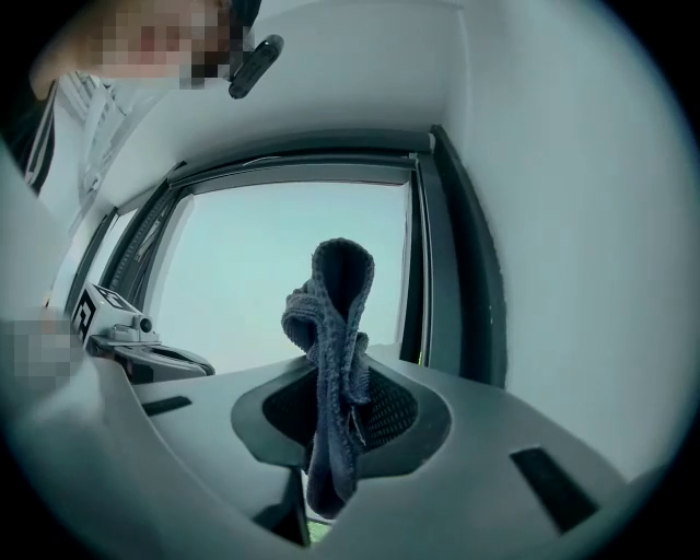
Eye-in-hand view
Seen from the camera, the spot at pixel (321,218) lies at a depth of 36.3 centimetres.
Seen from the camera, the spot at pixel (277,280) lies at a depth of 33.1 centimetres.
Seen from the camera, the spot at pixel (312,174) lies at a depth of 36.7 centimetres.
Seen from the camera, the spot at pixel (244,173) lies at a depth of 37.1 centimetres.
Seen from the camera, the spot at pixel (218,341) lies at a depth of 30.3 centimetres.
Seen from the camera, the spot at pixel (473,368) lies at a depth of 11.1 centimetres.
